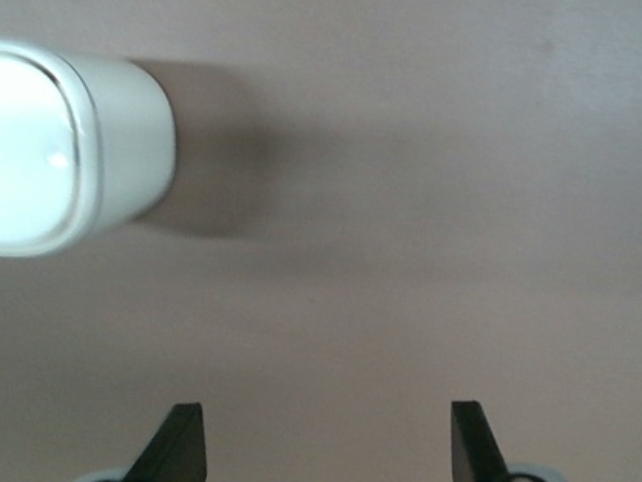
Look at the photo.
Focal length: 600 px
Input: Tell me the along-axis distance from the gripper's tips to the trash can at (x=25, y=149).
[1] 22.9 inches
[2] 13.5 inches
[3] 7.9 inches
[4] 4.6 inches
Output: [3]
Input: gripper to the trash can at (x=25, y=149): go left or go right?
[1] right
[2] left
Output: [2]
